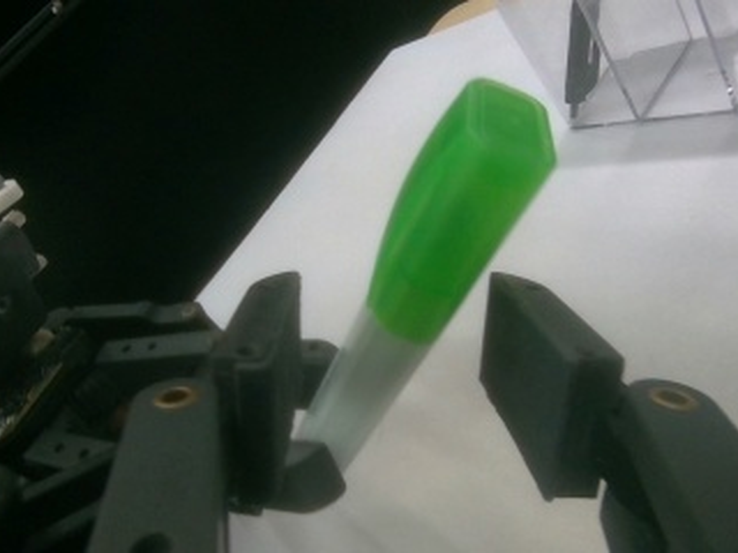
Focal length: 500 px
Distance from camera: which is greater, point (653,314) or point (335,259)? Answer in a sentence. Between point (335,259) and point (653,314), the one that lies farther from the camera is point (335,259).
So how far away from us is point (600,390) in this picture? Answer in a sentence. The depth of point (600,390) is 0.071 m.
I need to know: is point (77,238) over 0.4 m from the camera? Answer yes or no. yes
What is the depth value of point (423,51)? Answer in a sentence. As far as I can tell, point (423,51) is 0.523 m from the camera.
What depth does the camera see point (330,65) at? Answer in a sentence. In this image, the depth of point (330,65) is roughly 1.238 m.
